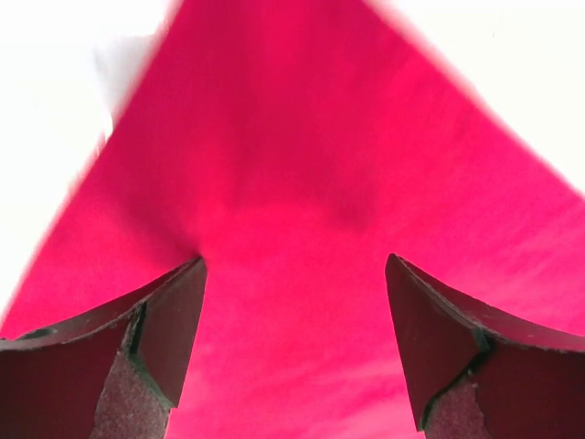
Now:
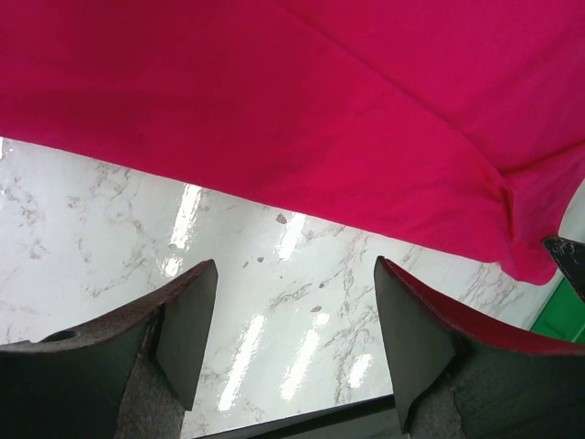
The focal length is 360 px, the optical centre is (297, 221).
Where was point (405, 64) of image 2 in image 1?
hidden
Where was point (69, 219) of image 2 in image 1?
out of view
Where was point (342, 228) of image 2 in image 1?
out of view
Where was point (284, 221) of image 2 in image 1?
out of view
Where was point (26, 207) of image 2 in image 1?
out of view
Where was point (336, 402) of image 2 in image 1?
out of view
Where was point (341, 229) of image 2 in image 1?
out of view
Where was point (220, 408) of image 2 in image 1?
out of view
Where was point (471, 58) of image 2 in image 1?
hidden
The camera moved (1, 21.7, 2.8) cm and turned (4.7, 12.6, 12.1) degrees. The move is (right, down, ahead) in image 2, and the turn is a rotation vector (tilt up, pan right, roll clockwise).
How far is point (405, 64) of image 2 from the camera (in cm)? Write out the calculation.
Same point in image 1: hidden, so can't triangulate
Depth by eye ≈ 24.2 cm
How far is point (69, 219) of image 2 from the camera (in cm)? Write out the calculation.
Same point in image 1: out of view, so can't triangulate
Depth by eye ≈ 18.4 cm
